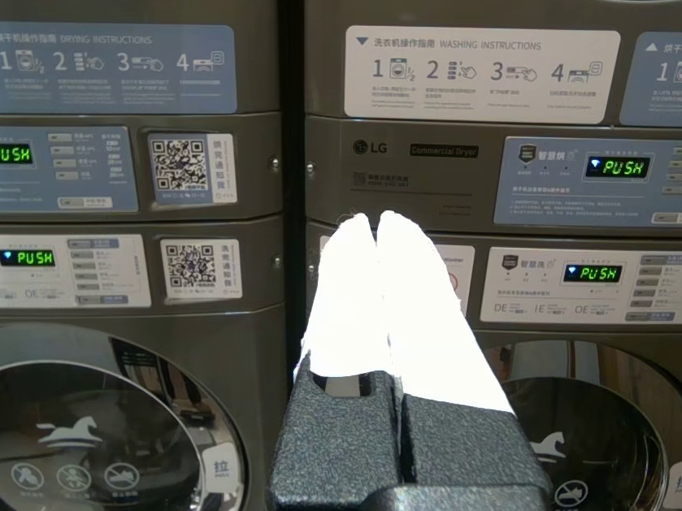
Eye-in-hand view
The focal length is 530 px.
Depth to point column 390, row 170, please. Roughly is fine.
about 62 cm
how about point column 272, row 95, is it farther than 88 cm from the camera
no
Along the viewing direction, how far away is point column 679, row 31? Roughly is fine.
about 54 cm
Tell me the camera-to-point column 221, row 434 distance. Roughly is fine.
about 81 cm
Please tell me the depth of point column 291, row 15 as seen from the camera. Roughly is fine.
about 60 cm
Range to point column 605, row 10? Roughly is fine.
about 54 cm
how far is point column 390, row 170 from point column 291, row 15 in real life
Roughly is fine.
about 21 cm
